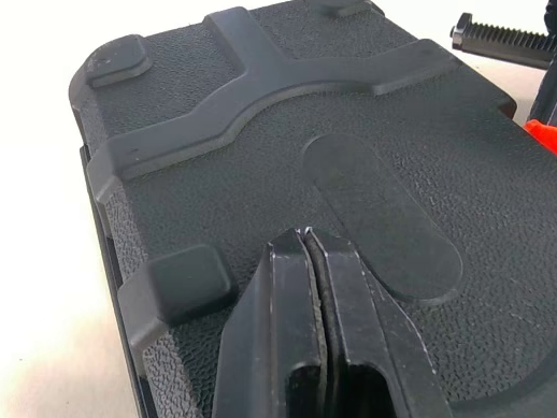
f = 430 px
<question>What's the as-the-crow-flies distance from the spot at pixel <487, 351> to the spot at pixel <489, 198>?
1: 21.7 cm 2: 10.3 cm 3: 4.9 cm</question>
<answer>3</answer>
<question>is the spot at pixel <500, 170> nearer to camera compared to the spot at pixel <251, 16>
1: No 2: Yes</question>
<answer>2</answer>
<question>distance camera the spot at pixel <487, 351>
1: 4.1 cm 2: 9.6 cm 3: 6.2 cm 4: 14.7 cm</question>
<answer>2</answer>
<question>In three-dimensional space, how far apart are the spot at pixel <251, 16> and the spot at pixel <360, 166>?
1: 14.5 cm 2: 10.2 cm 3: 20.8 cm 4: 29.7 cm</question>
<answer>2</answer>
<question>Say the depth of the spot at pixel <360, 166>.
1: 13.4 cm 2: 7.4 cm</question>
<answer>1</answer>
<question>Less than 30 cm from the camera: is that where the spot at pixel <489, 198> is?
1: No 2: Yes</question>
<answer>2</answer>
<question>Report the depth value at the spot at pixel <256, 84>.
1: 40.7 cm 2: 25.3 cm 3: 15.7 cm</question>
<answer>3</answer>
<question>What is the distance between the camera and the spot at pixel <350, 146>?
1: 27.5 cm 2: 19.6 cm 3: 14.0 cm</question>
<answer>3</answer>
